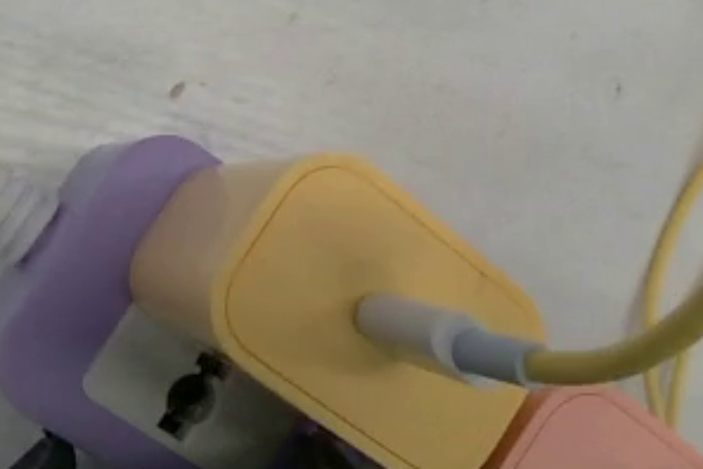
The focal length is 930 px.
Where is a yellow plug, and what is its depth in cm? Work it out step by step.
Location: (261, 259)
Opposite edges: (283, 398), (412, 199)
Size in the image = √((412 - 283)² + (398 - 199)²) = 237 px
Real size ≈ 2.7 cm
Distance = focal length × real size / size in the image = 930 × 2.7 / 237 = 10.6 cm
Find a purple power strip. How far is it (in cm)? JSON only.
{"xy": [57, 325], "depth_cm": 13.4}
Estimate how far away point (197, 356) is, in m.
0.140
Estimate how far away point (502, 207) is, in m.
0.193
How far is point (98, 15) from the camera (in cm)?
16.1
